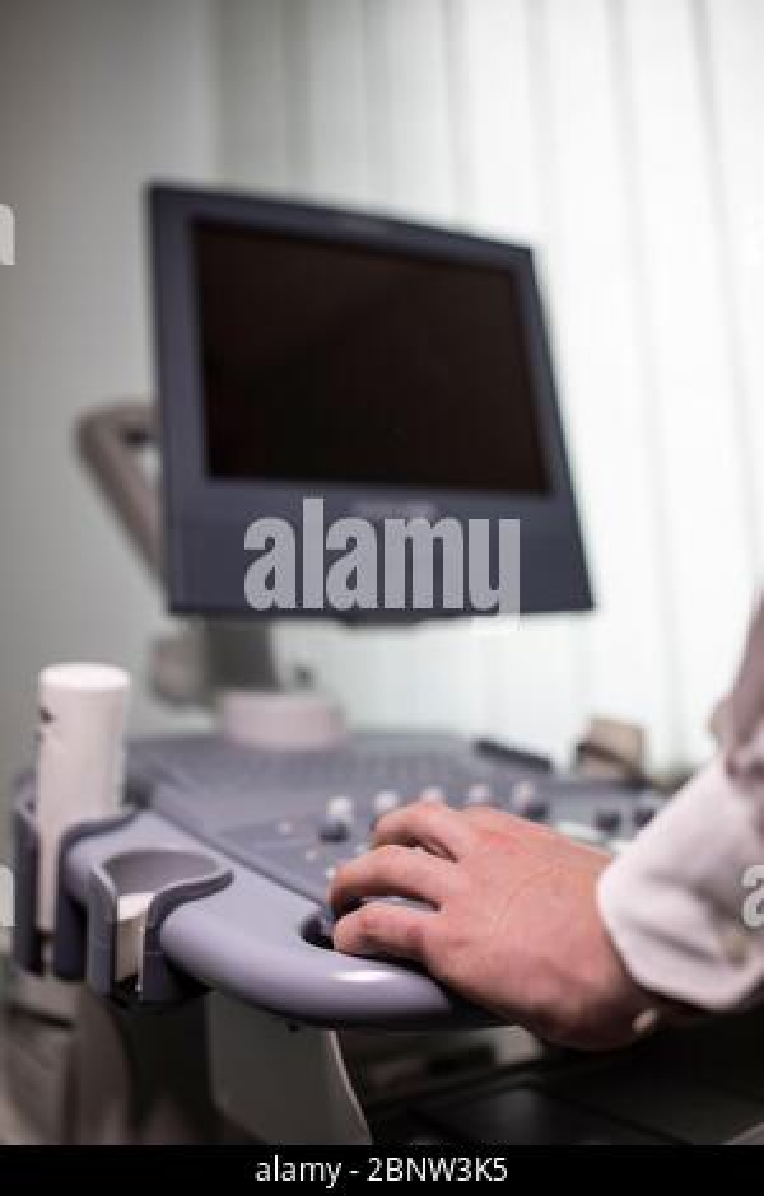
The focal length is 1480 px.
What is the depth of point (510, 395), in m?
1.288
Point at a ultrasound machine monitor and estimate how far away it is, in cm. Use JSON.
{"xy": [350, 385], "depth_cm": 122.8}
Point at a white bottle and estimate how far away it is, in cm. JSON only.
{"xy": [77, 759], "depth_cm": 98.0}
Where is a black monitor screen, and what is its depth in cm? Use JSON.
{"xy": [362, 365], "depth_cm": 123.3}
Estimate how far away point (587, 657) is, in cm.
145.3
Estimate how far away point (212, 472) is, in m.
1.150
